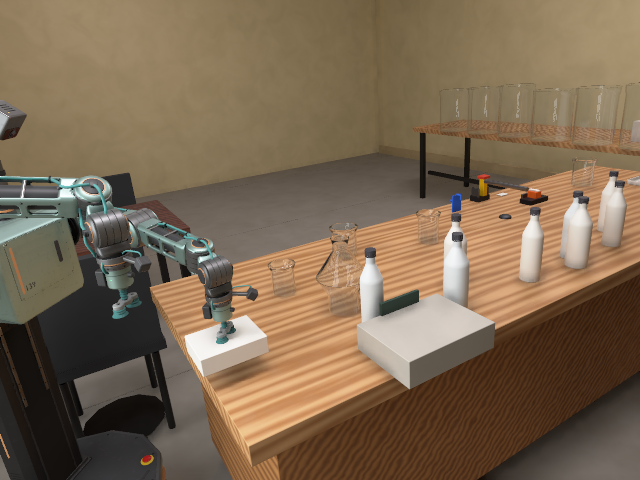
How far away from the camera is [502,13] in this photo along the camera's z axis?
604.9 cm

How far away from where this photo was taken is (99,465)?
1.779 m

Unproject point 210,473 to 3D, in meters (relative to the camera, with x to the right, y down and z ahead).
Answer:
(-0.472, 1.006, 2.025)

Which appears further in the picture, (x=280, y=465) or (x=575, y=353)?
(x=575, y=353)

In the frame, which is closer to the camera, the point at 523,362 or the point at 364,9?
the point at 523,362

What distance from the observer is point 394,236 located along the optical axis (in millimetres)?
2157

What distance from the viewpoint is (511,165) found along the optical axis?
644.5 cm

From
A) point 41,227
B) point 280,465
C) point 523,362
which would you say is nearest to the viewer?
point 280,465

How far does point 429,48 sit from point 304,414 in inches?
284.70

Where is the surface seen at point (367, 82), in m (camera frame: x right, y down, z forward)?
(0.850, -2.820, 8.411)

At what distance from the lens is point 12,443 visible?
4.959ft

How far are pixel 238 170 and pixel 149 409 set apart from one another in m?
5.584

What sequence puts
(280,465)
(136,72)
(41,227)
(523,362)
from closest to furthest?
1. (280,465)
2. (41,227)
3. (523,362)
4. (136,72)

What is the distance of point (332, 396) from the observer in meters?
1.146

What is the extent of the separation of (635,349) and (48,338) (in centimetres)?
255.0

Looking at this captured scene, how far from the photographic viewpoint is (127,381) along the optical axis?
2.692 metres

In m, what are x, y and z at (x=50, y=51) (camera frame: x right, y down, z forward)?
(-3.390, -2.371, 5.911)

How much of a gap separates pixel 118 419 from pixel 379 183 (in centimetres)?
496.9

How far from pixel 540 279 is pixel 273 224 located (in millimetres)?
3823

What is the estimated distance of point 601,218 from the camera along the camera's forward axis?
6.557 ft

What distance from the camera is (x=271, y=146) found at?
778.5cm

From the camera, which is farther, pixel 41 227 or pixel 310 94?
pixel 310 94

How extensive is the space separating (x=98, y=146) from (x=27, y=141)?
2.724 ft
